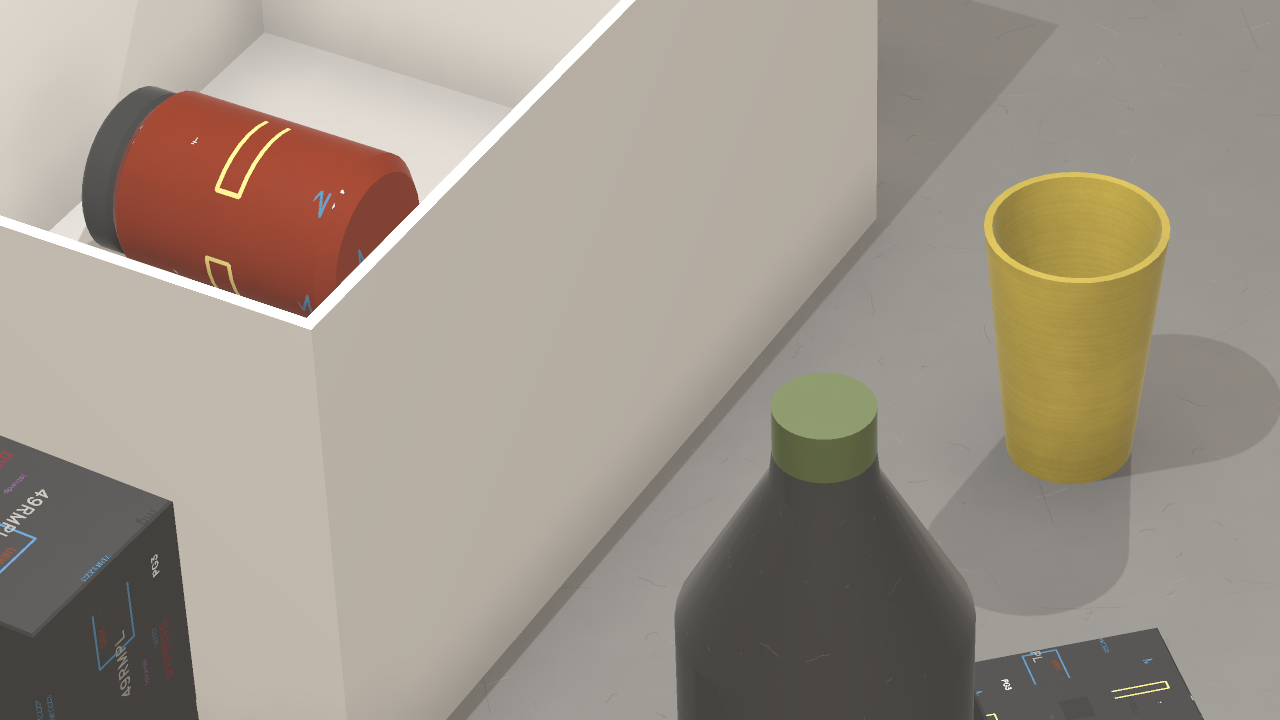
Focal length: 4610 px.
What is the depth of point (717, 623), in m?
1.323
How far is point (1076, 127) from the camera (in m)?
1.931
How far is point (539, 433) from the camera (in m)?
1.656
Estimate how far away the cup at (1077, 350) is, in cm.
174.9
